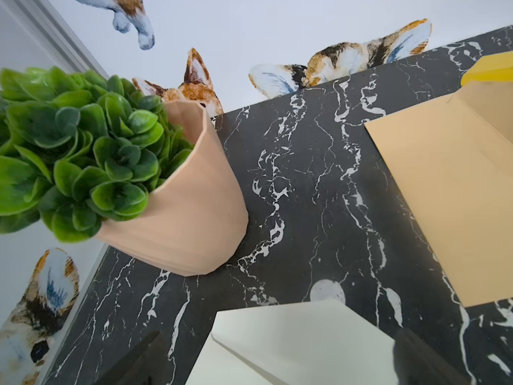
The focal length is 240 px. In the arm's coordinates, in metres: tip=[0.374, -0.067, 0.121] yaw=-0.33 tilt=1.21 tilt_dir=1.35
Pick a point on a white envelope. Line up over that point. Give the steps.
White envelope: pixel (298, 374)
Going straight down, the gripper lands at: (323, 382)
Error right in the picture ≈ -0.018 m
Error up in the picture ≈ 0.006 m
Picture right, in the arm's axes = (cos(yaw), sin(yaw)) = (cos(-0.33), sin(-0.33)) = (0.946, -0.324)
Picture up, in the arm's axes = (-sin(yaw), cos(yaw)) = (0.324, 0.946)
Move = error right · picture right + error up · picture up = -0.018 · (0.946, -0.324) + 0.006 · (0.324, 0.946) = (-0.015, 0.012) m
Goal = tip + move = (0.374, -0.067) + (-0.015, 0.012) = (0.359, -0.055) m
Length of the move = √((-0.015)² + 0.012²) = 0.019 m
Lined up to begin with (within 0.02 m)? 0.019 < 0.02, so yes
